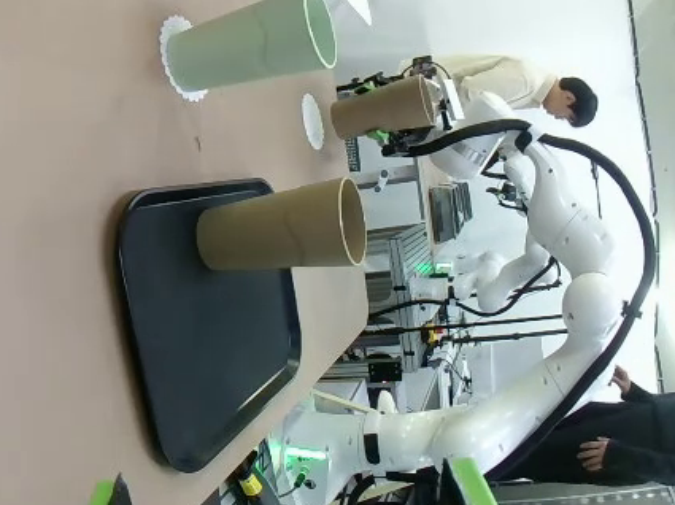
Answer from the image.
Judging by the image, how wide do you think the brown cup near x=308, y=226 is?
~7.1 cm

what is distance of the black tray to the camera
~59.4 cm

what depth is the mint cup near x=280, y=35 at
~50.0 cm

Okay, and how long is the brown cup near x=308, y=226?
~16.9 cm

